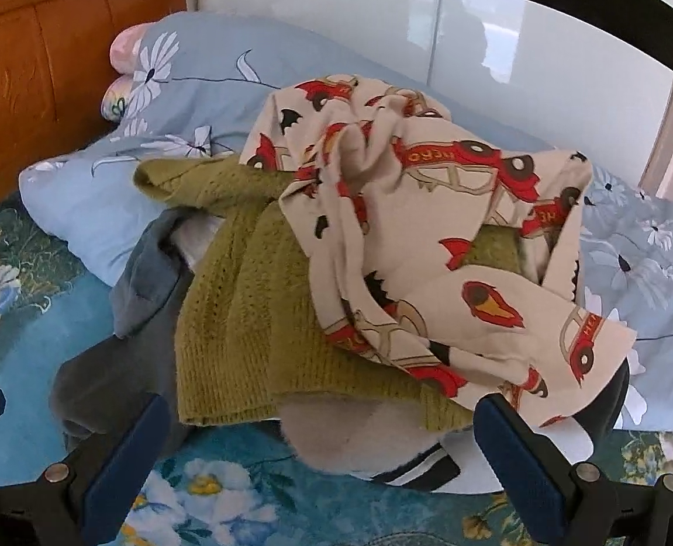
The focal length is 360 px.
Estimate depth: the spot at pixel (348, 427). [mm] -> Somewhere near 210 mm.
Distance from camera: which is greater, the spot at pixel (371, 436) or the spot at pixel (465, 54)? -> It's the spot at pixel (465, 54).
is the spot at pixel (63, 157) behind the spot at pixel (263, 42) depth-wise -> no
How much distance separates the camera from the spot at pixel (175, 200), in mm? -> Maybe 366 mm.
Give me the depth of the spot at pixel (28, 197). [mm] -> I'd say 470 mm.
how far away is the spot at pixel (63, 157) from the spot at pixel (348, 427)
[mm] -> I get 723 mm.
